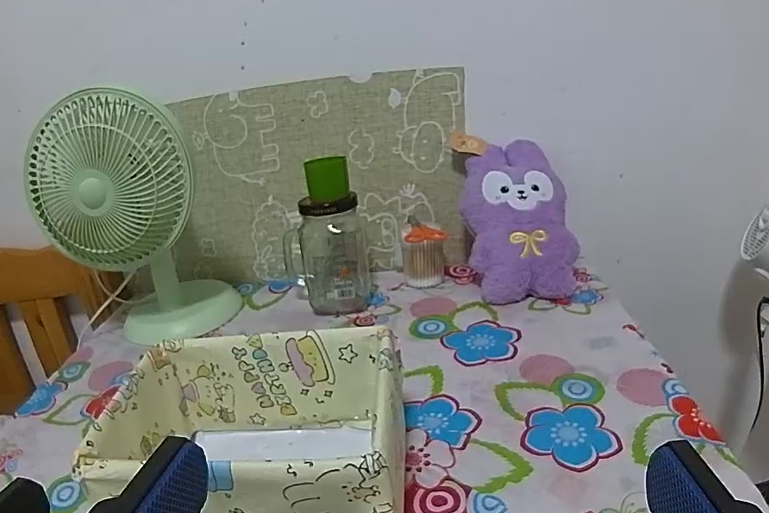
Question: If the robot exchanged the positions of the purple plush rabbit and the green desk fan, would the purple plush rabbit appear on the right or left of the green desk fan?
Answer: Left

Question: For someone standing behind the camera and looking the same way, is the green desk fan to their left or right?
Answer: Left

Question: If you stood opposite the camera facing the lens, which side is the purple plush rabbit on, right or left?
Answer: Left

